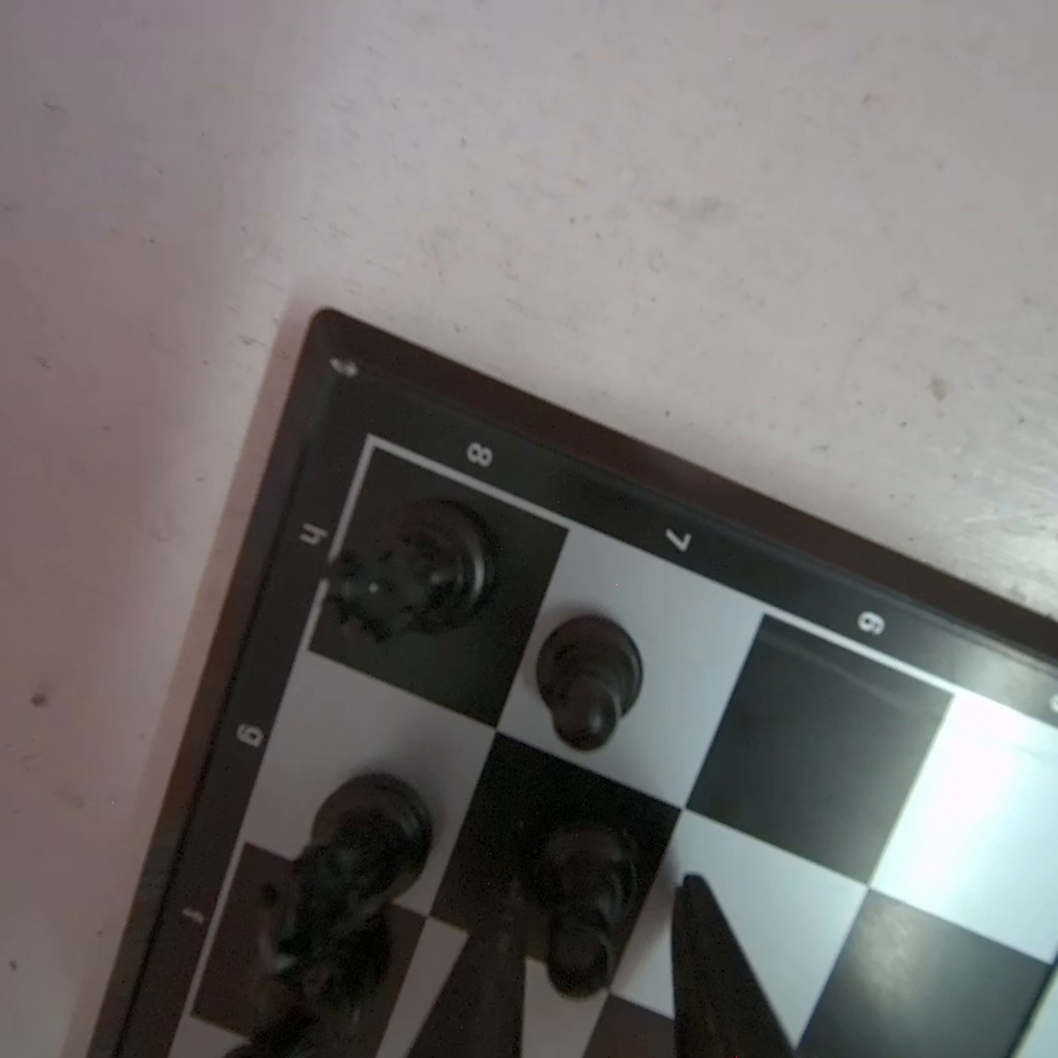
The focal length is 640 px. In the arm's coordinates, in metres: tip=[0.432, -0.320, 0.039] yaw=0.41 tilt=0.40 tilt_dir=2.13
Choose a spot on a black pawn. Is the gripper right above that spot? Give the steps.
Black pawn: at (591, 669)
Spot straight below the gripper: (586, 927)
Offset right in the picture ≈ 0.001 m
Offset up in the picture ≈ 0.037 m
Picture right, in the arm's axes = (cos(yaw), sin(yaw)) = (cos(0.41), sin(0.41)) = (0.917, 0.399)
Picture up, in the arm's axes = (-sin(yaw), cos(yaw)) = (-0.399, 0.917)
Move = offset right * picture right + offset up * picture up = 0.001 * (0.917, 0.399) + 0.037 * (-0.399, 0.917) = (-0.014, 0.034) m
Target = tip + move = (0.432, -0.320) + (-0.014, 0.034) = (0.418, -0.286) m
Length of the move = sqrt((-0.014)^2 + 0.034^2) = 0.037 m
Lined up (within 0.02 m)? 0.037 >= 0.02, so no
